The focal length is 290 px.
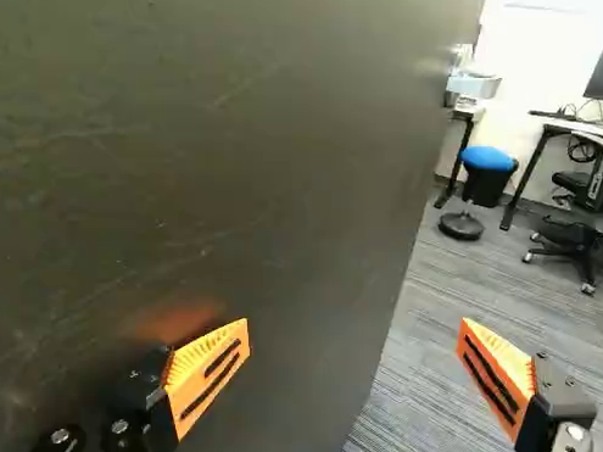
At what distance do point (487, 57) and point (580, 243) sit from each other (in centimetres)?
158.2

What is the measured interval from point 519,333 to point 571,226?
141.8 centimetres

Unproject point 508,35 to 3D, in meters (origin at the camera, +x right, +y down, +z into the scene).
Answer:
(1.547, -1.423, 2.132)

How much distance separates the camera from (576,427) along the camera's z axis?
83mm

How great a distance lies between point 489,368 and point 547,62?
9.352ft

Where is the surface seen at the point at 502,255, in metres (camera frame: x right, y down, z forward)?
(1.351, 0.189, 1.777)

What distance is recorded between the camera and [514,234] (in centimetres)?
202.8

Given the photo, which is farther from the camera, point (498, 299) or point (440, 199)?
point (440, 199)

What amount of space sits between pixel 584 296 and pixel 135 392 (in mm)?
2161

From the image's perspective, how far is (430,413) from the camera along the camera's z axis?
35.40 inches

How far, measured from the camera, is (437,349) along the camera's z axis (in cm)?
113.8

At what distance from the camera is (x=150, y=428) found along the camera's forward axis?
4.31 inches

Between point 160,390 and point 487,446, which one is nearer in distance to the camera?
point 160,390

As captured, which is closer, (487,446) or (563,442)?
(563,442)

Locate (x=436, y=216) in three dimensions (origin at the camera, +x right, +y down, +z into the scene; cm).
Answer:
(109.6, -8.2, 225.3)

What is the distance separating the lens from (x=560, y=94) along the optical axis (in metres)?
2.016

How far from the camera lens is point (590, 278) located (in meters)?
1.462

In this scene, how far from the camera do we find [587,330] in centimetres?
120.2

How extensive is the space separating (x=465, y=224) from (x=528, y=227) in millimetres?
671

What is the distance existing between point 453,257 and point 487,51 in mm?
1709

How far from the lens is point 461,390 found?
968 mm

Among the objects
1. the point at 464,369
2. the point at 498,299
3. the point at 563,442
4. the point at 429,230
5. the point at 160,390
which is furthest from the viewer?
the point at 429,230

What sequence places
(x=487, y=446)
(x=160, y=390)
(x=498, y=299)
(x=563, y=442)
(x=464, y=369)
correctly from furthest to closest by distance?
(x=498, y=299) > (x=464, y=369) > (x=487, y=446) > (x=160, y=390) > (x=563, y=442)
